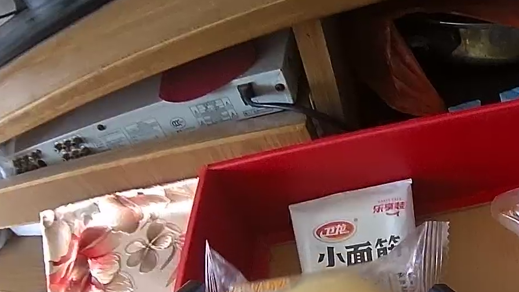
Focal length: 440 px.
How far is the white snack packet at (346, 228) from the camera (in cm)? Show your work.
Physical size ≈ 6.7 cm
Edge pixels: (295, 239), (414, 215)
Apparent size = √((414 - 295)² + (239 - 215)²) = 121 px
Distance = focal length · physical size / apparent size = 440 · 6.7 / 121 = 24.4 cm
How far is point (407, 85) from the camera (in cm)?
33.7
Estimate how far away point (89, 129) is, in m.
0.353
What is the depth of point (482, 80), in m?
0.356
